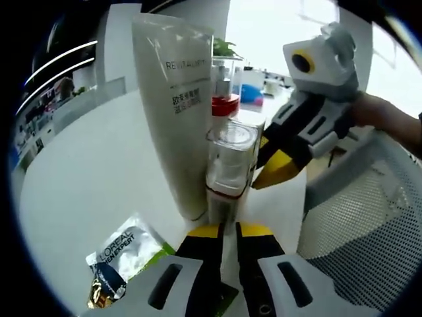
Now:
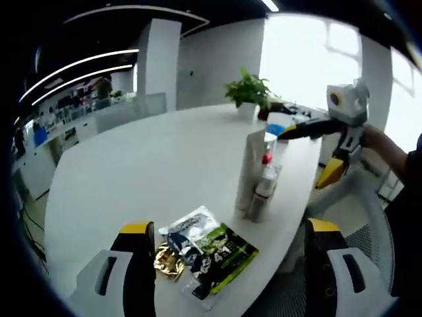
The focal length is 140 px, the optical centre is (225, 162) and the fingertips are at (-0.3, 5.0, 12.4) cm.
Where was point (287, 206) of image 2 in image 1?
[276, 200]
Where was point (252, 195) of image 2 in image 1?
[204, 193]
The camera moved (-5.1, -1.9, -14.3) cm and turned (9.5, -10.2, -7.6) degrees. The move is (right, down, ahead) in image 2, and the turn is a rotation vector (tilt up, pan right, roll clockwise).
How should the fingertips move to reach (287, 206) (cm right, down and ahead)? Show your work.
Same point in image 1: (276, 200)
Lens distortion: too large to triangulate
Depth: about 31.3 cm
Right of the camera: about 15.6 cm
Down from the camera: about 10.8 cm
From the fingertips = (right, down, depth) - fingertips = (15.6, 10.8, 31.3) - (-0.3, 5.0, 12.4) = (15.9, 5.8, 18.9) cm
Between the fingers? no
